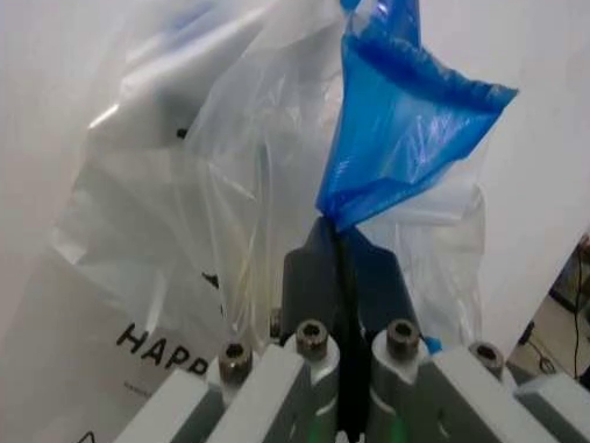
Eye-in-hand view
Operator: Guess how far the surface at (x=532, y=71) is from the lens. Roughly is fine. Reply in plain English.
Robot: The camera is 409 mm from the surface at (x=532, y=71).
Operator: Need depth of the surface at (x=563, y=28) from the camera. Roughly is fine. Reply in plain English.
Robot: 400 mm or so.
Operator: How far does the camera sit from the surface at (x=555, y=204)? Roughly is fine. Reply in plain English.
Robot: About 505 mm from the camera.
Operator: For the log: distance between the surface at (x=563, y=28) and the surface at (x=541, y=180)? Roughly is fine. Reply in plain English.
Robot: Somewhere around 141 mm.
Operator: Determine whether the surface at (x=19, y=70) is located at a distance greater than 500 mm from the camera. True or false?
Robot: false
